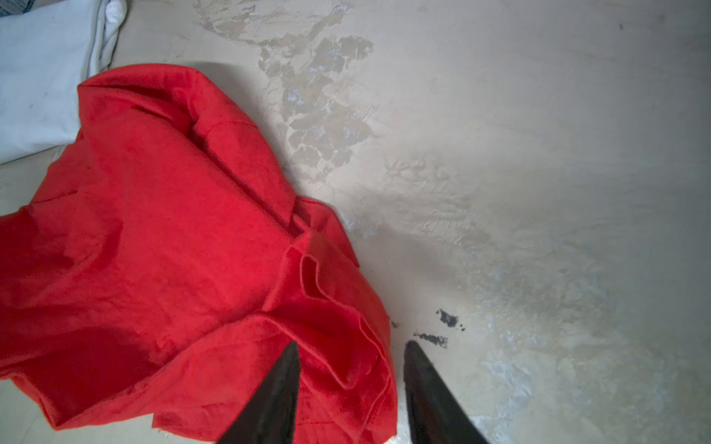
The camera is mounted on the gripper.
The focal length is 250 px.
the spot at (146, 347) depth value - 234 millimetres.
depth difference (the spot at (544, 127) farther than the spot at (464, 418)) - 128 millimetres.
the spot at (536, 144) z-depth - 189 millimetres.
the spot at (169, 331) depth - 227 millimetres.
